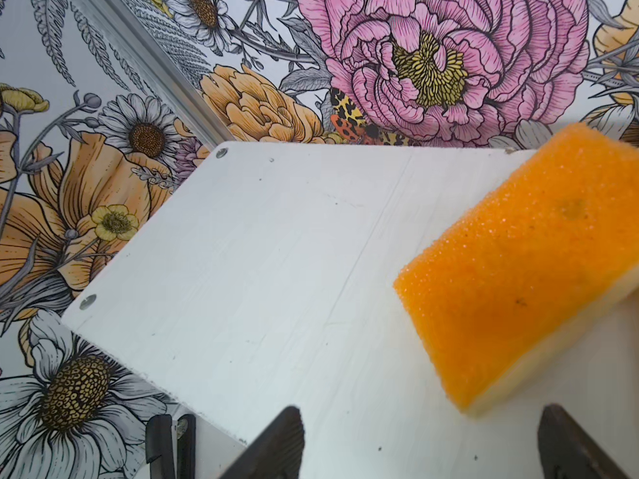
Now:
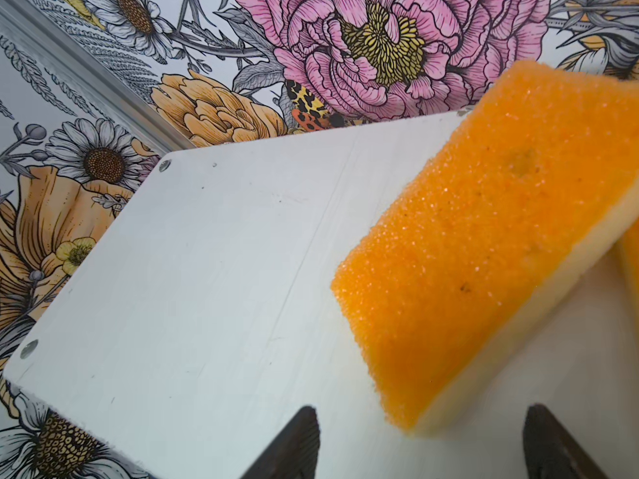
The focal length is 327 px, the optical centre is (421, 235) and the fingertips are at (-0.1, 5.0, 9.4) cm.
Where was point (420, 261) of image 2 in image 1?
[479, 275]
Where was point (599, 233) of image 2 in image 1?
[634, 274]
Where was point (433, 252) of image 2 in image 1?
[491, 270]
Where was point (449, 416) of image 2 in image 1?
[494, 404]
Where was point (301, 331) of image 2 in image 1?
[356, 321]
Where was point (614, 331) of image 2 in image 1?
[631, 352]
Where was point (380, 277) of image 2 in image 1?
[441, 284]
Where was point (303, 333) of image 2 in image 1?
[358, 323]
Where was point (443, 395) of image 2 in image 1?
[496, 385]
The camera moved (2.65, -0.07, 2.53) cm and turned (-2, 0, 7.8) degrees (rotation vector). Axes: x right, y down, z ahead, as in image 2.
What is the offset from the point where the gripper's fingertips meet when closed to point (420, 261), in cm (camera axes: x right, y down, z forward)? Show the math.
Match in image 1: (479, 275)
Lens distortion: small
Corrected for the turn = (479, 275) rotated by (2, 0, -7.8) degrees = (483, 255)
Disparity in x = 483 − 420 = 63 px
Pixels from centre = 483 − 421 = 62 px
Depth = (focal length × move right − pixels from centre × move ahead) / disparity = (327 × 2.65 − 62 × 2.53) / 63 = (866.55 − 156.86) / 63 = 709.69 / 63 = 11.3 cm
Right of the camera = (x − centre x) × depth / focal length = (420 − 421) × 11.3 / 327 = 0.0 cm
Down from the camera = (y − centre y) × depth / focal length = (261 − 235) × 11.3 / 327 = 0.9 cm
Offset = (right, down, depth) − fingertips = (0.0, 0.9, 11.3) − (-0.1, 5.0, 9.4) = (0.1, -4.1, 1.9) cm
Between the fingers? no
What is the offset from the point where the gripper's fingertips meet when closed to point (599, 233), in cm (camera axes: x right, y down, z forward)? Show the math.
Match in image 1: (634, 274)
Lens distortion: small
Corrected for the turn = (634, 274) rotated by (2, 0, -7.8) degrees = (636, 233)
Disparity in x = 636 − 599 = 37 px
Pixels from centre = 636 − 421 = 215 px
Depth = (focal length × move right − pixels from centre × move ahead) / disparity = (327 × 2.65 − 215 × 2.53) / 37 = (866.55 − 543.95) / 37 = 322.6 / 37 = 8.7 cm
Right of the camera = (x − centre x) × depth / focal length = (599 − 421) × 8.7 / 327 = 4.7 cm
Down from the camera = (y − centre y) × depth / focal length = (233 − 235) × 8.7 / 327 = -0.1 cm
Offset = (right, down, depth) − fingertips = (4.7, -0.1, 8.7) − (-0.1, 5.0, 9.4) = (4.8, -5.1, -0.7) cm
Between the fingers? no
